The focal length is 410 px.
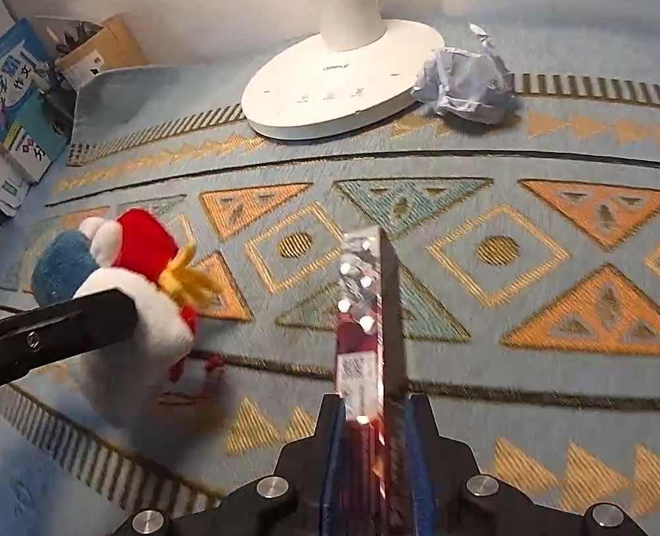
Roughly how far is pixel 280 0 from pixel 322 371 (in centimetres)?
34.9

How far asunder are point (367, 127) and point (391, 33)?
0.108 meters

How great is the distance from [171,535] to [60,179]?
0.495 metres

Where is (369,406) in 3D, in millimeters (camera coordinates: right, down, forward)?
(11, 40, 113)

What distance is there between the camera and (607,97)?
19.7 cm

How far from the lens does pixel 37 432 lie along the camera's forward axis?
0.678 ft

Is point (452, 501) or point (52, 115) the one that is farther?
point (52, 115)

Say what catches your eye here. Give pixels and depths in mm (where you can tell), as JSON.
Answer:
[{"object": "long dark red box", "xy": [366, 311]}, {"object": "crumpled paper ball", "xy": [462, 85], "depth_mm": 196}, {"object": "red bead string", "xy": [193, 384]}]

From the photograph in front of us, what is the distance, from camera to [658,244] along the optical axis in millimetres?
139

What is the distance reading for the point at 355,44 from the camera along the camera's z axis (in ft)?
0.921

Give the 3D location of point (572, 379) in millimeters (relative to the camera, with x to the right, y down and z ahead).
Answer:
(87, 39, 126)

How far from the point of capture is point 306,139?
26.0cm

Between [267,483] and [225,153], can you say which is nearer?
[267,483]

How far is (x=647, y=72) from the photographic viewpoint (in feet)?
0.651

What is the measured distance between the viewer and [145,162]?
0.336m

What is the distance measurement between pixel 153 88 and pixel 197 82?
5.6cm

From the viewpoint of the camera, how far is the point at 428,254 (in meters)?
0.178

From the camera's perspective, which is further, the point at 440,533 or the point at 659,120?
the point at 659,120
